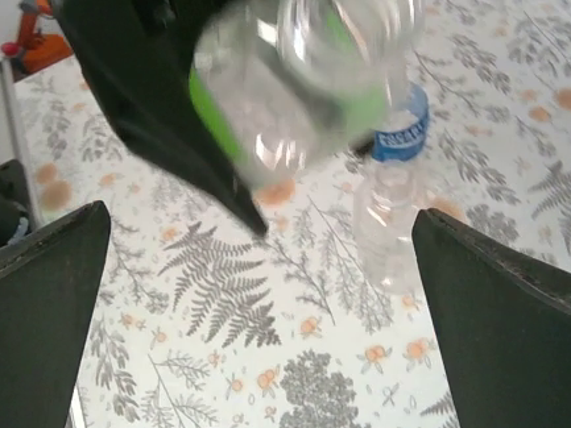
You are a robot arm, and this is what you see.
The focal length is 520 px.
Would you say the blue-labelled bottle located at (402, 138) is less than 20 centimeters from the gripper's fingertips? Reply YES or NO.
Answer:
NO
